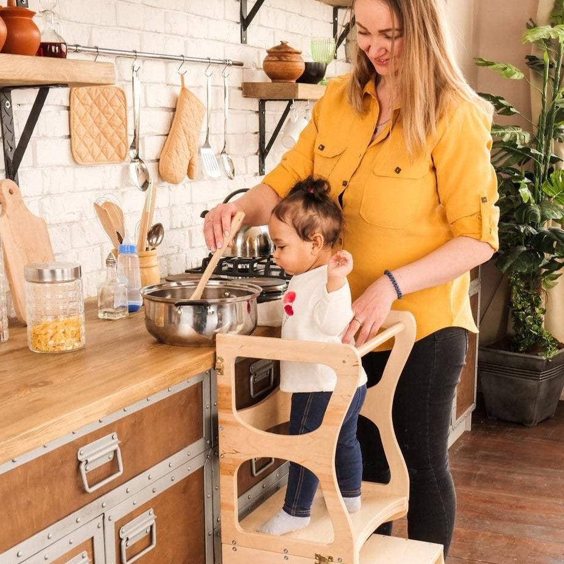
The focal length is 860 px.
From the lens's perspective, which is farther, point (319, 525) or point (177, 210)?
point (177, 210)

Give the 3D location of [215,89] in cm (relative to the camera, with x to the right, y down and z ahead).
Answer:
(-22, -63, 286)

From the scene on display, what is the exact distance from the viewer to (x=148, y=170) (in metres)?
2.56

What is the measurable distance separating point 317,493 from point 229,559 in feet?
1.05

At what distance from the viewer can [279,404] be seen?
2.01 m

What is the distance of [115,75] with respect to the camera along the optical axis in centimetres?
234

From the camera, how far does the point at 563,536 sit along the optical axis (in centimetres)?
294

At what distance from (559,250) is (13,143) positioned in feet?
8.58

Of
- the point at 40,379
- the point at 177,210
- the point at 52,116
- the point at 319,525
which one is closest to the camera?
the point at 40,379

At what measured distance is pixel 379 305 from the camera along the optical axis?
1865 millimetres

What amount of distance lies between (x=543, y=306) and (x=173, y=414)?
9.49ft

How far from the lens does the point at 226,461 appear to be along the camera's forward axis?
1.82 m

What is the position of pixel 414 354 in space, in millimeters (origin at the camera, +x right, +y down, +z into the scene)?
(316, 172, 2047)

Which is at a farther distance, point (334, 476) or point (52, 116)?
point (52, 116)

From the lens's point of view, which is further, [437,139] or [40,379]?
[437,139]

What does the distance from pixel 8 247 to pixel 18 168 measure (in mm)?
217

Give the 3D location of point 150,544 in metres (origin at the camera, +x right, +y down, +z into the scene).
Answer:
(-0.26, 0.52, 1.70)

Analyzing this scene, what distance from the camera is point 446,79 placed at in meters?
1.95

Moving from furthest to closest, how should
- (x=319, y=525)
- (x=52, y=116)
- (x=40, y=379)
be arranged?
(x=52, y=116)
(x=319, y=525)
(x=40, y=379)

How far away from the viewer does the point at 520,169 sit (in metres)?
4.14

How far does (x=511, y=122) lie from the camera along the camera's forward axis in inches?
176

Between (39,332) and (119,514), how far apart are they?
0.41 meters

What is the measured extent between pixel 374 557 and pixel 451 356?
50cm
